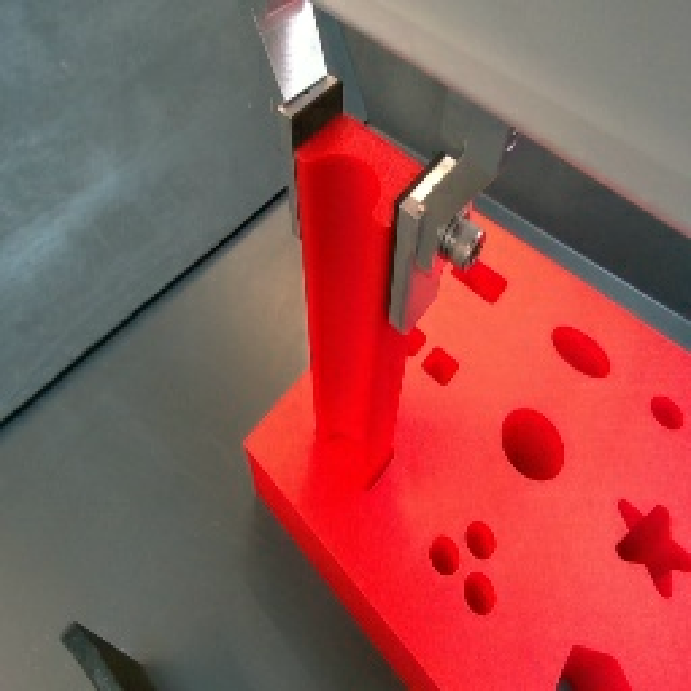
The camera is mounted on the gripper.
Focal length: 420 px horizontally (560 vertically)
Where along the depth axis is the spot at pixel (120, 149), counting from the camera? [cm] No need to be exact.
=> About 34 centimetres.
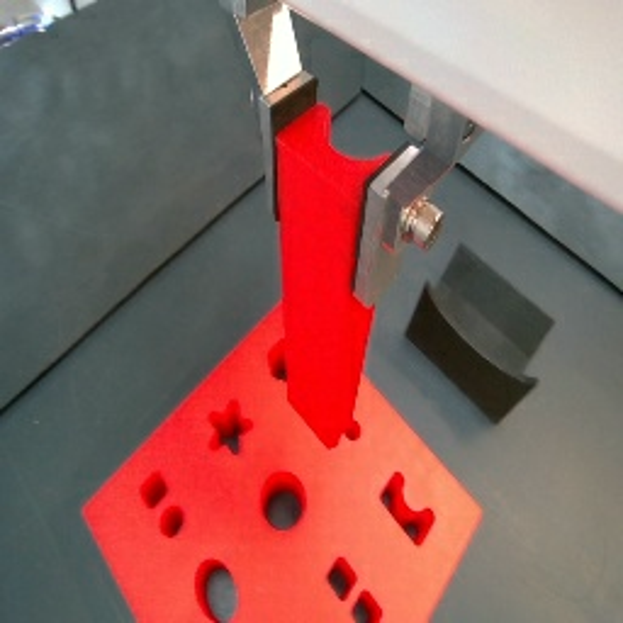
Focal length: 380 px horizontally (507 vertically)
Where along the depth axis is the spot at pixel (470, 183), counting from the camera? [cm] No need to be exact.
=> About 54 centimetres.
